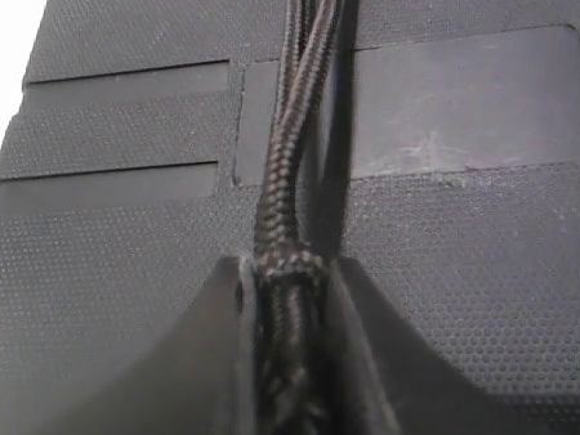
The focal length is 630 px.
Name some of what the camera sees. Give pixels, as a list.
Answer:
- braided cord (288, 144)

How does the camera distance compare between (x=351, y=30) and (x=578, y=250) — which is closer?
(x=578, y=250)

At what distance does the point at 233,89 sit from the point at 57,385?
9.4cm

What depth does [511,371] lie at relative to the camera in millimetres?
137

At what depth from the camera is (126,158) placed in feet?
0.623

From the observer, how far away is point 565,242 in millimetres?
146

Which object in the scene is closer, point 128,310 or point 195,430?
point 195,430

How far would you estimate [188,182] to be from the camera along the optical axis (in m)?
0.181

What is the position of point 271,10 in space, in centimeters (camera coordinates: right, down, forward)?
(-0.6, -6.6, 19.8)

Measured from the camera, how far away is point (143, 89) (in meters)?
0.200

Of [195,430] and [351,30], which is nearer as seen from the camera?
[195,430]

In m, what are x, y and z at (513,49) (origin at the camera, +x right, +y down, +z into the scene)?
(0.061, -0.046, 0.170)

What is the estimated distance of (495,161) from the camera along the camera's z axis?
0.519ft

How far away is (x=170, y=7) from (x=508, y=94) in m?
0.116

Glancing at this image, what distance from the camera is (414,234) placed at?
0.511 ft

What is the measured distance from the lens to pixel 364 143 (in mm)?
170

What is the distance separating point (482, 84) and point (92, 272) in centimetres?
11.8
